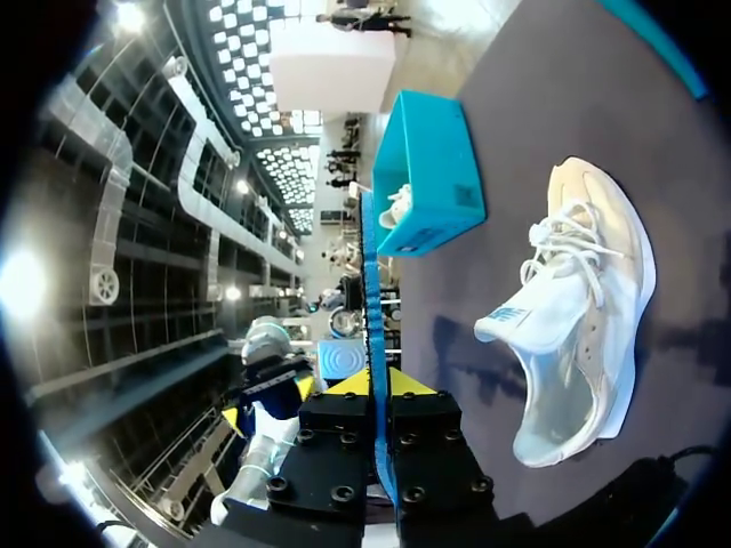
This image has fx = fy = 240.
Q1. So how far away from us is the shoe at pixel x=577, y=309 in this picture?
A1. Approximately 114 mm.

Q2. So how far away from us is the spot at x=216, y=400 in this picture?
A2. Approximately 4958 mm.

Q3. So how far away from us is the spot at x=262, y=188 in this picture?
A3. Approximately 7098 mm.

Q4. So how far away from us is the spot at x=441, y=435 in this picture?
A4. Approximately 69 mm.

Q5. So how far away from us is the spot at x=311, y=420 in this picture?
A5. Approximately 72 mm.

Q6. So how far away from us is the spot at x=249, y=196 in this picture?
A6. Approximately 6702 mm.

